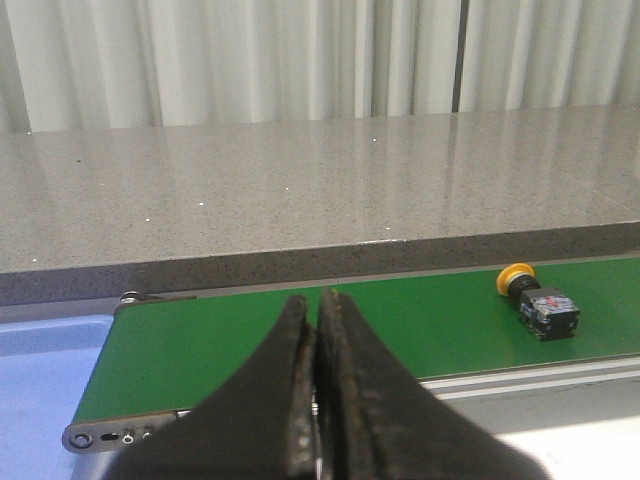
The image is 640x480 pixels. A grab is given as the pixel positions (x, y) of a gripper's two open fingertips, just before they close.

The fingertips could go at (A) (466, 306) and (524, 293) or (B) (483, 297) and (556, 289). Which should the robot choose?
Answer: B

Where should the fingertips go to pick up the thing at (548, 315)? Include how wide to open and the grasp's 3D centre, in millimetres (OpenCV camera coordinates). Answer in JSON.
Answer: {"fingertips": [[495, 309], [599, 334]], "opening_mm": 86, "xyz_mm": [201, 93, 443]}

